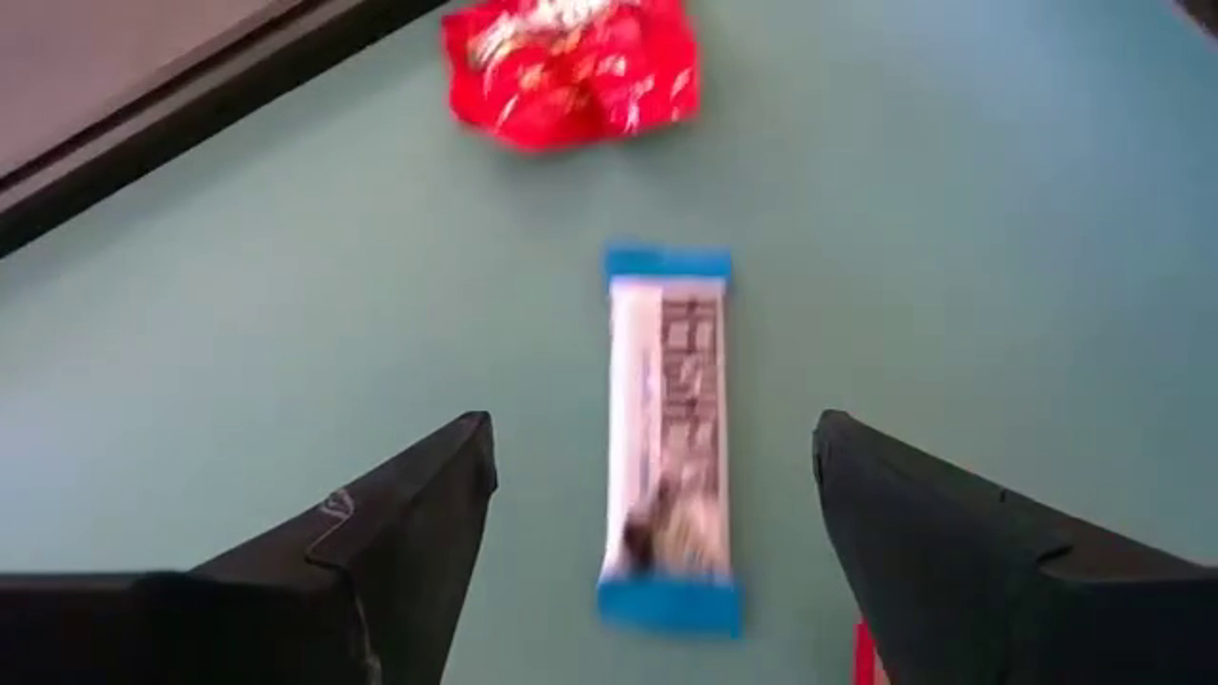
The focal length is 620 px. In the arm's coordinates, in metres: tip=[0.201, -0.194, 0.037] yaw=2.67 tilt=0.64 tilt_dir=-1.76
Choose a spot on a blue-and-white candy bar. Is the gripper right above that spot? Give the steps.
Blue-and-white candy bar: at (670, 434)
Going straight down, the gripper lands at: (689, 465)
Gap right in the image ~ -0.005 m
Gap up in the image ~ 0.008 m
Image right, in the arm's axes = (cos(yaw), sin(yaw)) = (cos(2.67), sin(2.67)) = (-0.891, 0.454)
Image up, in the arm's axes = (-sin(yaw), cos(yaw)) = (-0.454, -0.891)
Move = gap right * image right + gap up * image up = -0.005 * (-0.891, 0.454) + 0.008 * (-0.454, -0.891) = (0.001, -0.009) m
New position = tip + move = (0.201, -0.194) + (0.001, -0.009) = (0.202, -0.203) m
Length of the move = sqrt(0.001**2 + (-0.009)**2) = 0.009 m
Lined up (within 0.02 m)? 0.009 < 0.02, so yes
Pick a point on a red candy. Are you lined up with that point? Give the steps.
Red candy: at (568, 67)
Going straight down, the gripper lands at: (689, 465)
Gap right in the image ~ -0.031 m
Gap up in the image ~ 0.113 m
Image right, in the arm's axes = (cos(yaw), sin(yaw)) = (cos(2.67), sin(2.67)) = (-0.891, 0.454)
Image up, in the arm's axes = (-sin(yaw), cos(yaw)) = (-0.454, -0.891)
Move = gap right * image right + gap up * image up = -0.031 * (-0.891, 0.454) + 0.113 * (-0.454, -0.891) = (-0.024, -0.115) m
New position = tip + move = (0.201, -0.194) + (-0.024, -0.115) = (0.177, -0.309) m
Length of the move = sqrt((-0.024)**2 + (-0.115)**2) = 0.117 m
Lined up (within 0.02 m)? 0.117 >= 0.02, so no
